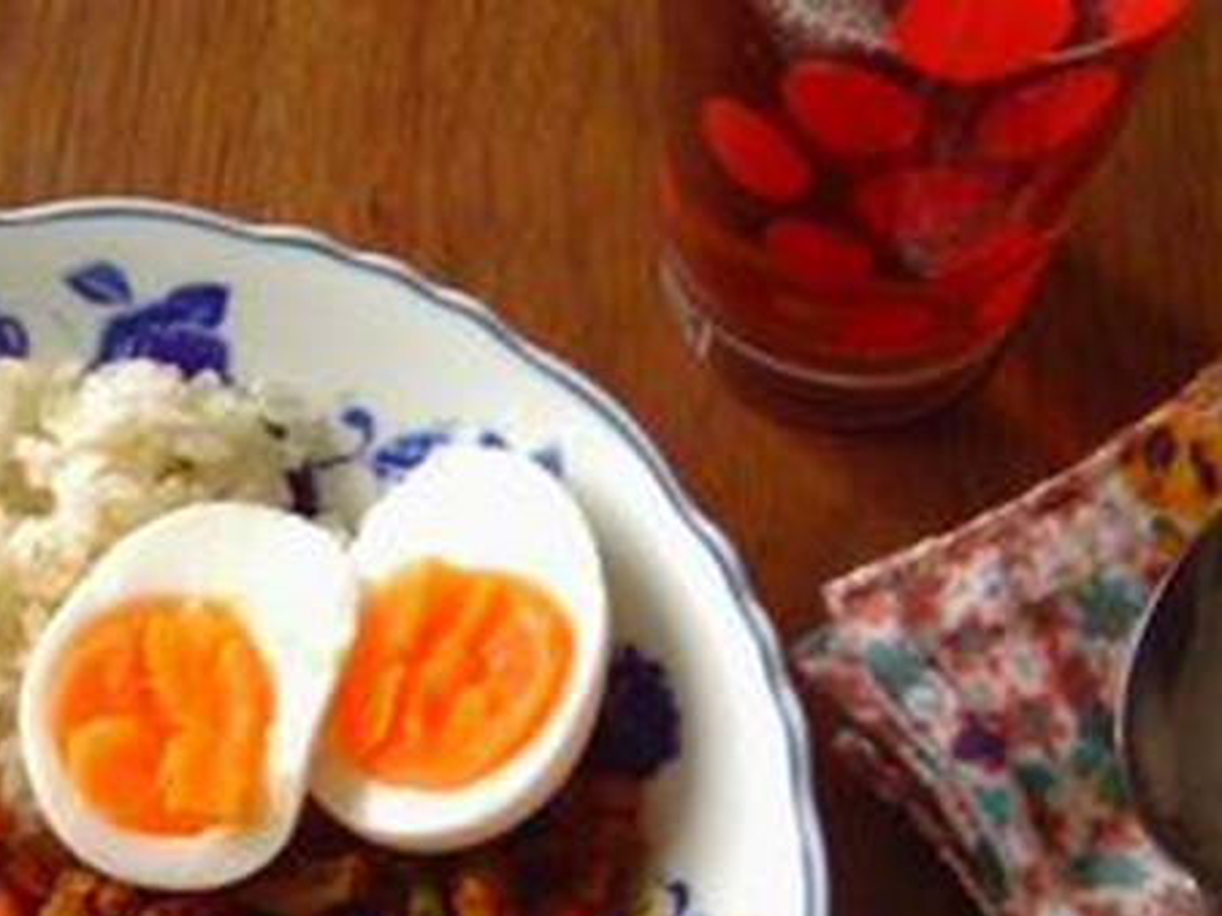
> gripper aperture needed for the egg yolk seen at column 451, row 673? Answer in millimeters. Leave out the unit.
34
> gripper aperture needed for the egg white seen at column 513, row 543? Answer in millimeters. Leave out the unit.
34
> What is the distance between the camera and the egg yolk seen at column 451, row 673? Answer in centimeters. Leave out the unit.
49.3
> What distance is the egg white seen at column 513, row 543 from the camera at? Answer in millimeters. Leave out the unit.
496
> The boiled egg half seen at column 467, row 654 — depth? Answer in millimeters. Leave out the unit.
493
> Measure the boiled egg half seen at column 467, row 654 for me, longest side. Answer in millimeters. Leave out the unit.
54
